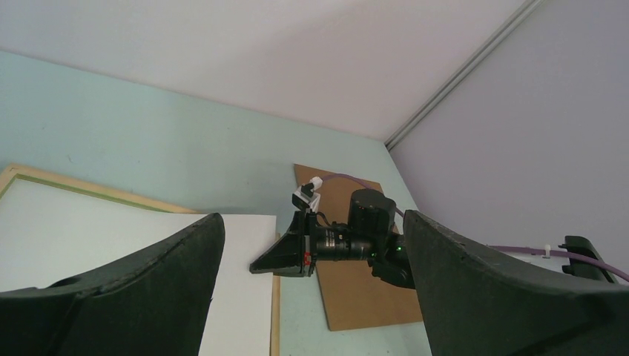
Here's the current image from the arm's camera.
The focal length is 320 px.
Q: Could you estimate how much farther point (608, 223) is from the camera than point (24, 138)?
A: Approximately 184 mm
Q: Depth estimate for point (317, 327), please.
A: Approximately 583 mm
Q: i need the depth for point (458, 269)
A: Approximately 88 mm
Q: Report the point-to-point distance between point (458, 269) and point (317, 327).
A: Approximately 555 mm
